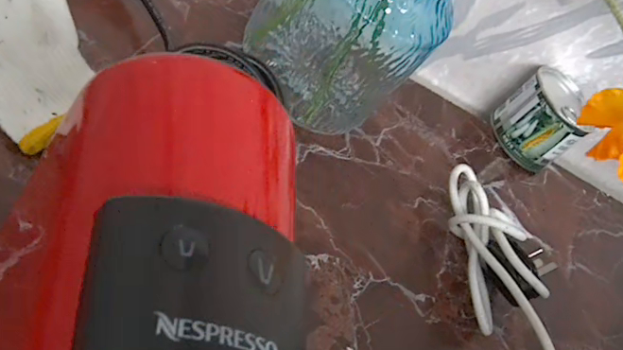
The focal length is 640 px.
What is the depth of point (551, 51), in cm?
62.1
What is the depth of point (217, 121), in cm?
19.4
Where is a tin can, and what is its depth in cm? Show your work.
Position in the image: (535, 117)
Opposite edges: (507, 153), (577, 86)
Span in the image = sqrt((577 - 507)^2 + (153 - 86)^2) = 97 px
Real span: about 9.4 cm
Distance = focal length * real span / span in the image = 640 * 9.4 / 97 = 62.0 cm
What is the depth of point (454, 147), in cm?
59.7
